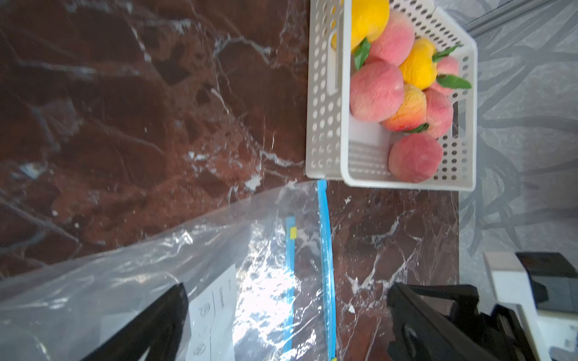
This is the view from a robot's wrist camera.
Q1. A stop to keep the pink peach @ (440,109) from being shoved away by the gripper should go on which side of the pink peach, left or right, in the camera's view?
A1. right

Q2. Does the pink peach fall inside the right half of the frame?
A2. yes

